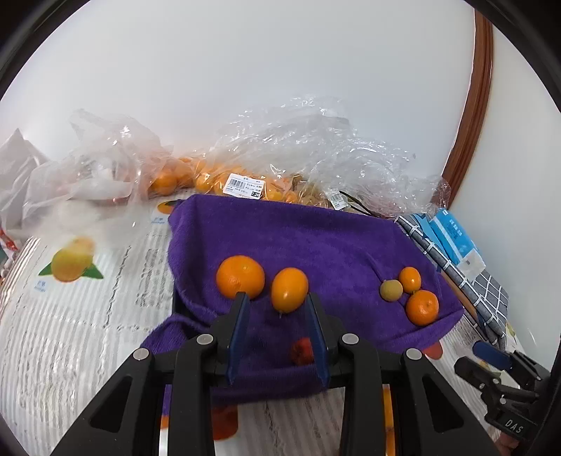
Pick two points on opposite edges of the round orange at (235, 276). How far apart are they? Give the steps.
Actual span ≈ 4.0 cm
Opposite edges: (215, 277), (264, 276)
Apparent span = √((264 − 215)² + (277 − 276)²) = 49 px
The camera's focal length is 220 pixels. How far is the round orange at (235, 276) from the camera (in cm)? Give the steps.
Distance from the camera = focal length × actual span ÷ apparent span = 220 × 4.0 ÷ 49 = 18.0 cm
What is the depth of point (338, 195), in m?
0.360
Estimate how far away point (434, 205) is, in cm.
46.7
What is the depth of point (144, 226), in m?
0.226
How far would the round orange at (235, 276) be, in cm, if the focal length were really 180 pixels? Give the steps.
Distance from the camera = focal length × actual span ÷ apparent span = 180 × 4.0 ÷ 49 = 14.7 cm
